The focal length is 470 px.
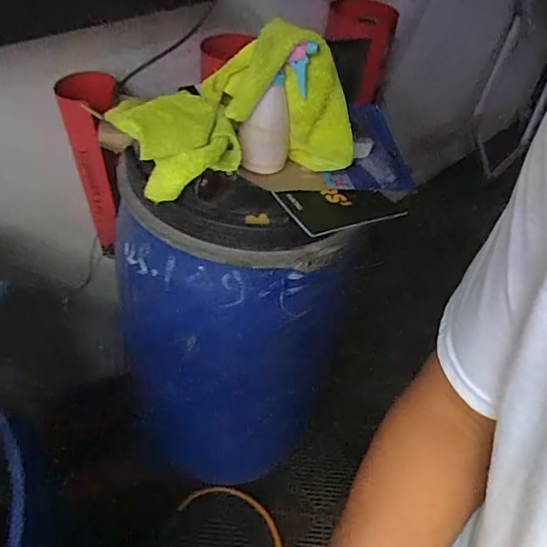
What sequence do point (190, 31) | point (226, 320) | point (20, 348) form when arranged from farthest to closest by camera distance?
point (20, 348) > point (190, 31) > point (226, 320)

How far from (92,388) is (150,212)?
2.199 feet

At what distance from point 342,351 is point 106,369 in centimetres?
60.7

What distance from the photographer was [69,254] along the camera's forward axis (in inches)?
44.56

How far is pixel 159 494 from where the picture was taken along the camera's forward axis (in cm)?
127.7

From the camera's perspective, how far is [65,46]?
0.82m

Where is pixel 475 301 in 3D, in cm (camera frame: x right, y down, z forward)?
(14.1, 2.0, 32.8)

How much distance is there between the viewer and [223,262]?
2.185 ft

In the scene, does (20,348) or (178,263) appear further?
(20,348)

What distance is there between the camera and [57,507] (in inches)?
46.29

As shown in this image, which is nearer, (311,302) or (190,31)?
(311,302)

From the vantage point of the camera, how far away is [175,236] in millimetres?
663

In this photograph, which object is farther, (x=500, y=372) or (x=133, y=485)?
(x=133, y=485)

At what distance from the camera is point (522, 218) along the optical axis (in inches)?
11.02

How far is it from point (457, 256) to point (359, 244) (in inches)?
9.18

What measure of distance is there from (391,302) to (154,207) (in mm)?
445

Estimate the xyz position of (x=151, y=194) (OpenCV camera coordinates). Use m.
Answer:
(-0.168, -0.109, 0.647)

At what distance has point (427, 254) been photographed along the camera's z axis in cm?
79.9

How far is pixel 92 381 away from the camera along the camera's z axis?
1157 mm

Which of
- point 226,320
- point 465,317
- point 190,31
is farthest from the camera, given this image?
point 190,31

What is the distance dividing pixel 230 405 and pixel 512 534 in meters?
0.70

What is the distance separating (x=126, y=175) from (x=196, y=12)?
1.244 feet

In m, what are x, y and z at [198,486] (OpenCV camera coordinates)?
(-0.210, 0.594, 1.309)
